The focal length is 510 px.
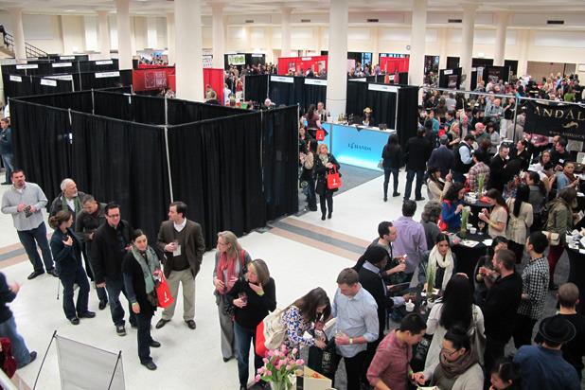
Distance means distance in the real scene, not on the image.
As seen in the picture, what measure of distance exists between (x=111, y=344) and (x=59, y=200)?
184 centimetres

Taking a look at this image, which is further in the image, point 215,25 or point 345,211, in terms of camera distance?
point 215,25

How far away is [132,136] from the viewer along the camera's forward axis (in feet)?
22.2

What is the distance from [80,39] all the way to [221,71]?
21.7 meters

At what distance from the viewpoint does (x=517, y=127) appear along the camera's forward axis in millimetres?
10797

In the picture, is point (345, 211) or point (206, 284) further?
point (345, 211)

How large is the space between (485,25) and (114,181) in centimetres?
2010

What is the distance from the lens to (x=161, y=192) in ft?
21.9

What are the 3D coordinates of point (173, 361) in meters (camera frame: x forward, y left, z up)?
(4.86, 1.14, -1.59)

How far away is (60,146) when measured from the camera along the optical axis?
837 cm

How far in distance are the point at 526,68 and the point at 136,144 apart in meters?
22.7

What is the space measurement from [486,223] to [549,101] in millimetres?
4483

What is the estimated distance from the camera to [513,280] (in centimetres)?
405

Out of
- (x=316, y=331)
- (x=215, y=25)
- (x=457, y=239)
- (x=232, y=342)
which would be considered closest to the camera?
(x=316, y=331)

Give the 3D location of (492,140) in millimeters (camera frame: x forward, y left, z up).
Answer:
(11258, -4432, 1205)

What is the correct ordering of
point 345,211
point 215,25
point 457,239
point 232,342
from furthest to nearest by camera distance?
1. point 215,25
2. point 345,211
3. point 457,239
4. point 232,342

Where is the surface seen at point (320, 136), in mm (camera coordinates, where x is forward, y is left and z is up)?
(11430, -628, 1309)

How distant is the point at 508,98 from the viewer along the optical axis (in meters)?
14.9

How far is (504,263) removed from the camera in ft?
13.3

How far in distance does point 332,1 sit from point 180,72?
13.8ft

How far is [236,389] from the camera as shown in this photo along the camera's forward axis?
4465 mm

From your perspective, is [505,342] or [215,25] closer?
[505,342]

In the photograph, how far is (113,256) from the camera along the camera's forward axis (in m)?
4.94
